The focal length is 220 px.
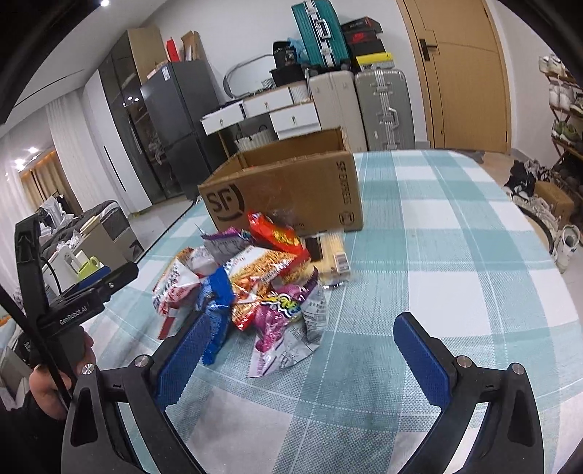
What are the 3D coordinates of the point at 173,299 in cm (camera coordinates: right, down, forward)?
(-13.1, 4.7, 19.9)

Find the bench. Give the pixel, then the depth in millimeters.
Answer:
[437,233], 234 millimeters

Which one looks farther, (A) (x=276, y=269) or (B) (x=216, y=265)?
(B) (x=216, y=265)

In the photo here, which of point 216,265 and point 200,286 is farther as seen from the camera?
point 216,265

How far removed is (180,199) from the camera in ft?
7.843

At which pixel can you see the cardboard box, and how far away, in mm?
(291, 190), 250 mm

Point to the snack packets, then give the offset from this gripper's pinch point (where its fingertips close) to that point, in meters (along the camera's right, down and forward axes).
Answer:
(255, 285), offset (-0.040, -0.010, 0.052)

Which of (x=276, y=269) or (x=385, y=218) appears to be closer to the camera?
(x=276, y=269)

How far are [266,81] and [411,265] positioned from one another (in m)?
1.980

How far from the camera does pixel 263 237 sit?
0.221 meters

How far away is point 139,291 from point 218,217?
200 millimetres

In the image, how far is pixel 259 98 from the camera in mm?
1365

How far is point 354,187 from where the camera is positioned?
0.777 ft

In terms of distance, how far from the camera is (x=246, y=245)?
8.89 inches

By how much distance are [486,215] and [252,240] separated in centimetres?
31.0

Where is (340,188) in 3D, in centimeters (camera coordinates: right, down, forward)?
(4.3, -7.2, 24.0)

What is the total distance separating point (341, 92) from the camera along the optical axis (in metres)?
1.206

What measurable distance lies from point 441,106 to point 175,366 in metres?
2.238

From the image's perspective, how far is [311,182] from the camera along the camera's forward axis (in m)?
0.240

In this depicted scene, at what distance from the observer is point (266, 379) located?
0.160 meters
